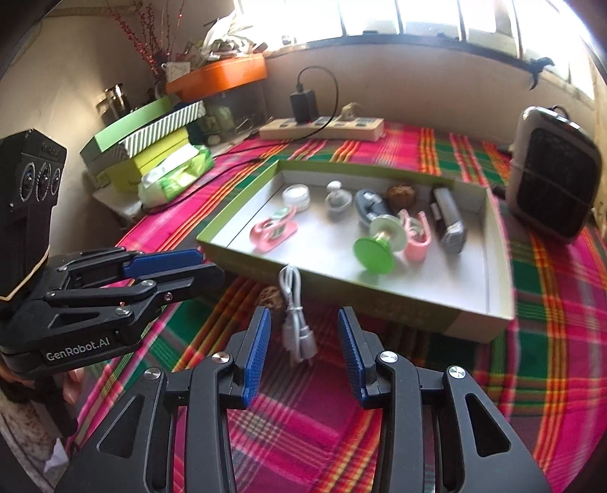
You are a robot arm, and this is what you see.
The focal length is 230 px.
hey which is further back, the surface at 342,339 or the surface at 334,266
surface at 334,266

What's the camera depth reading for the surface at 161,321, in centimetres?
18

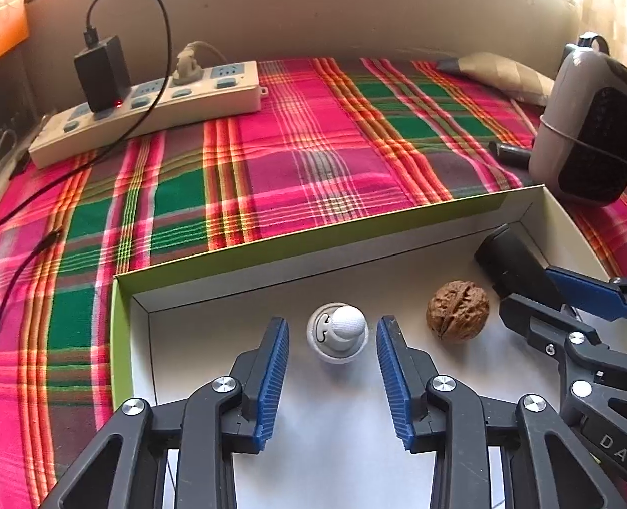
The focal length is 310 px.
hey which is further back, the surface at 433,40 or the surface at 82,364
surface at 433,40

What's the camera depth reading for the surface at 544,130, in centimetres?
17

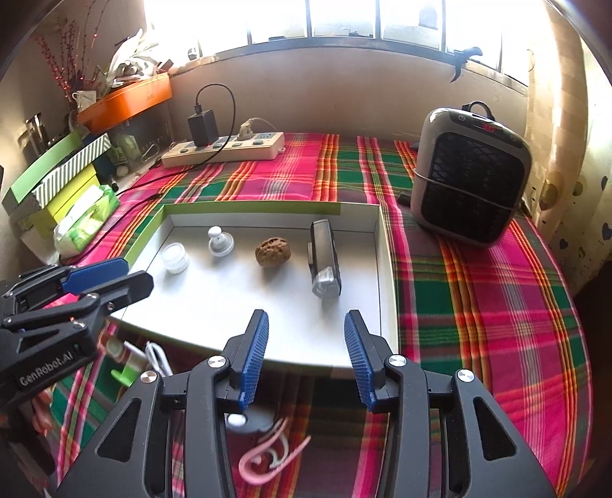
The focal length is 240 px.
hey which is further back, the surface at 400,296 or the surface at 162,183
surface at 162,183

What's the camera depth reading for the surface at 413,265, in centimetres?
20

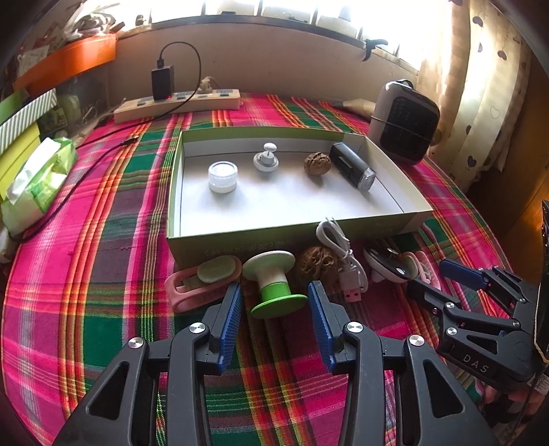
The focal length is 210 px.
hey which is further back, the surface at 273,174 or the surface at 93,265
surface at 273,174

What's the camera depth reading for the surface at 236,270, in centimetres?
12

